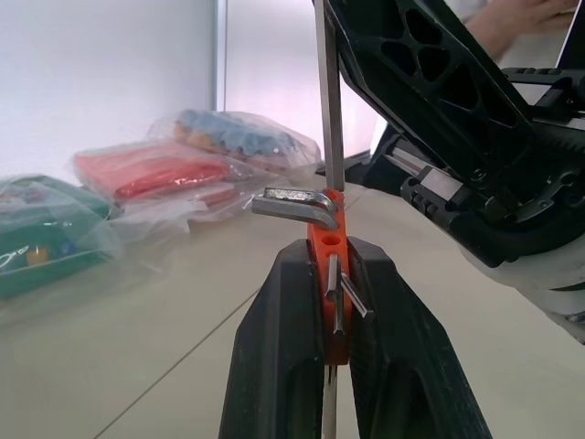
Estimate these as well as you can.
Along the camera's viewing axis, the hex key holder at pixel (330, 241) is 3.4in out.
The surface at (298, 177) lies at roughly 27.9in from the camera.
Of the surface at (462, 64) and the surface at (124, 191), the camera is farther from the surface at (124, 191).
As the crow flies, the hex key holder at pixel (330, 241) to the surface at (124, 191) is 17.3in.
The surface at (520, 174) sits 3.6in from the camera.
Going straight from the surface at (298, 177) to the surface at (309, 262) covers 25.0in.
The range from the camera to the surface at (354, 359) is 2.8in.
